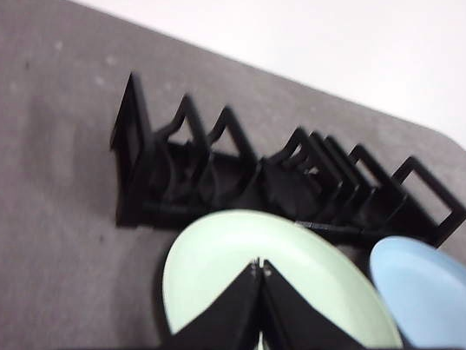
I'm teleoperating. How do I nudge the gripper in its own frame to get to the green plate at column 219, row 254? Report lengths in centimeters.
3.6 centimeters left; 9.6 centimeters down; 19.3 centimeters forward.

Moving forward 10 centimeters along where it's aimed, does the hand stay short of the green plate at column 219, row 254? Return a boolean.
True

